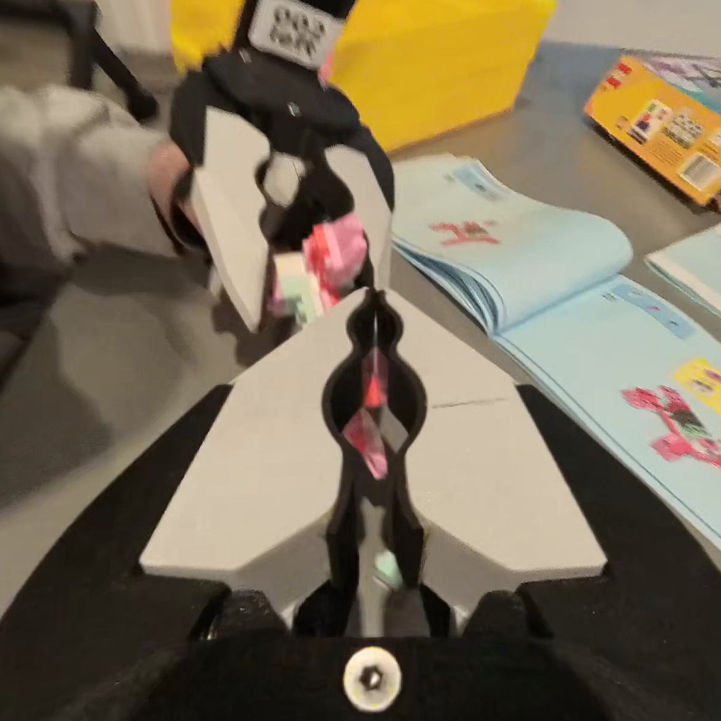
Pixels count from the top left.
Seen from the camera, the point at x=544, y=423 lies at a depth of 8.7 cm.
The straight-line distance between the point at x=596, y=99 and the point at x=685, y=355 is 34.3 cm.
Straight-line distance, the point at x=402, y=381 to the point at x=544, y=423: 2.9 cm.
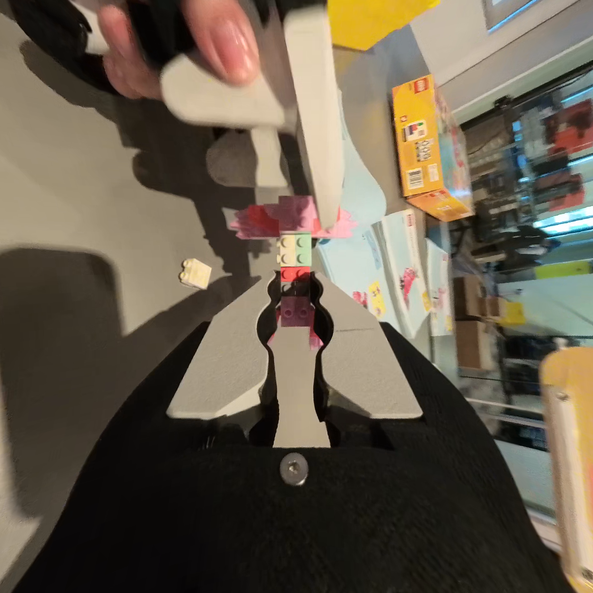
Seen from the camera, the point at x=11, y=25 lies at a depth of 11.7 cm.
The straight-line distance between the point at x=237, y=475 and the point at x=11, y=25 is 21.4 cm.
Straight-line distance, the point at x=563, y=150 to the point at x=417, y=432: 455.6 cm.
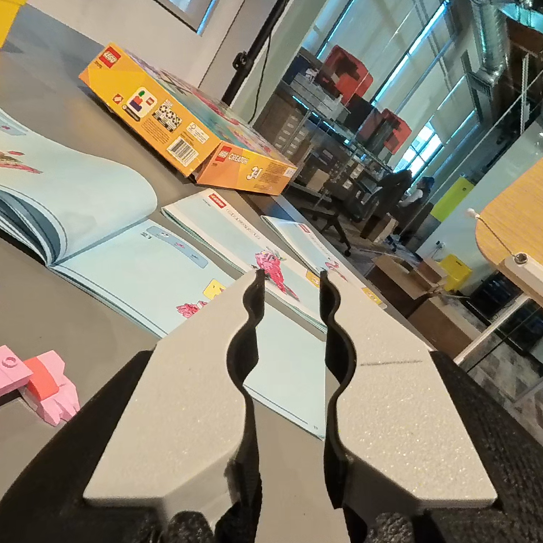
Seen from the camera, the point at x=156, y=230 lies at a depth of 33.6 cm.
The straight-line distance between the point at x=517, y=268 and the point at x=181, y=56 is 358.5 cm.
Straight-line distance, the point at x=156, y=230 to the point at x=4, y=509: 28.8 cm.
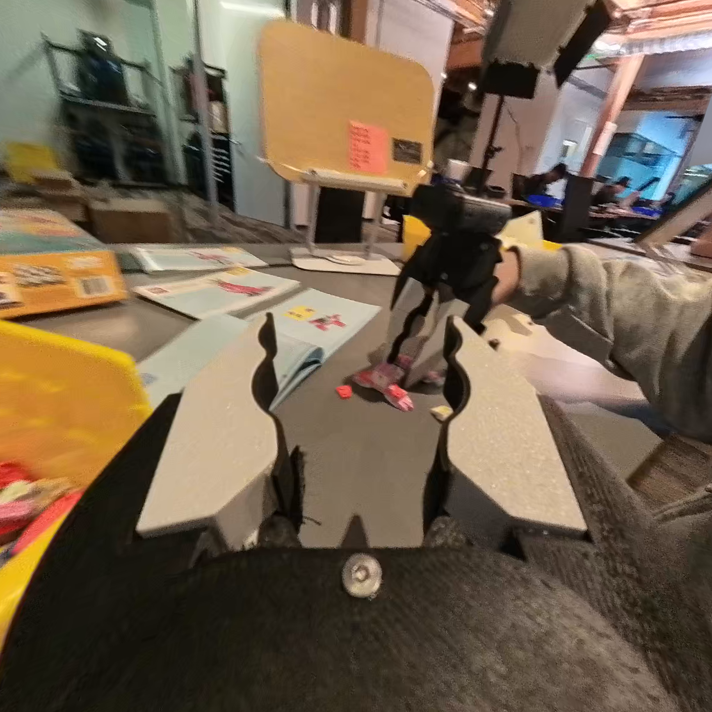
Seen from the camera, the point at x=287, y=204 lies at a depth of 427.3 cm.
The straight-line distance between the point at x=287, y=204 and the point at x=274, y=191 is 24.7 cm.
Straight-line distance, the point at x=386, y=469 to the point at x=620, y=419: 27.0 cm.
